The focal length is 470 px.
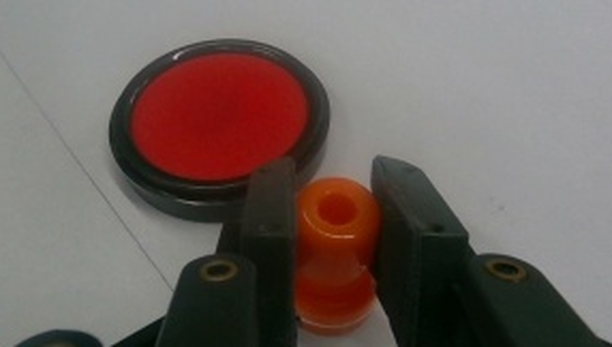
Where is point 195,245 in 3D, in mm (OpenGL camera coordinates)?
(-31, -20, -131)

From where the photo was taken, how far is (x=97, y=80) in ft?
0.563

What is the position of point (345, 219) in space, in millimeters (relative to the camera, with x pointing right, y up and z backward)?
(8, -9, -96)

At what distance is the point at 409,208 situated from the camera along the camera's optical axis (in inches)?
3.22

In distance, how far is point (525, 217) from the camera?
137 millimetres

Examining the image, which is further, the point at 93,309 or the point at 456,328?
the point at 93,309

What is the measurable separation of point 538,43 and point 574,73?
1.9cm

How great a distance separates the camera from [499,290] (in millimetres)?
67

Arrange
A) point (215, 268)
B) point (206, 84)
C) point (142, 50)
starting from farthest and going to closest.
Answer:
point (142, 50) > point (206, 84) > point (215, 268)

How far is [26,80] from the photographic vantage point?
0.172 meters

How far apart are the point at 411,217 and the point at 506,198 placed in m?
0.074

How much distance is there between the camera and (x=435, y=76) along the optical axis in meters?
0.172

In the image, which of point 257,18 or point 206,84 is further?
point 257,18

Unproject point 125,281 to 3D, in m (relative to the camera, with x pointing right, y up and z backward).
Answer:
(-0.049, -0.029, -0.125)

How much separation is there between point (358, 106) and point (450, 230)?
0.094 meters

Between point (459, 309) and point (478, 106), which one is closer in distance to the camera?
point (459, 309)

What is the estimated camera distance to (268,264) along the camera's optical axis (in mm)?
75

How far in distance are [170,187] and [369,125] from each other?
2.72 inches

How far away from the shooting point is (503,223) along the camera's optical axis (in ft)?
0.444

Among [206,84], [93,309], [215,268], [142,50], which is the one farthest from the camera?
[142,50]

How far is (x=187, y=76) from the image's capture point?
15.5cm

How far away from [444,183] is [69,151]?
12.2 cm

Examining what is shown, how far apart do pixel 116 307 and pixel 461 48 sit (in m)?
0.151
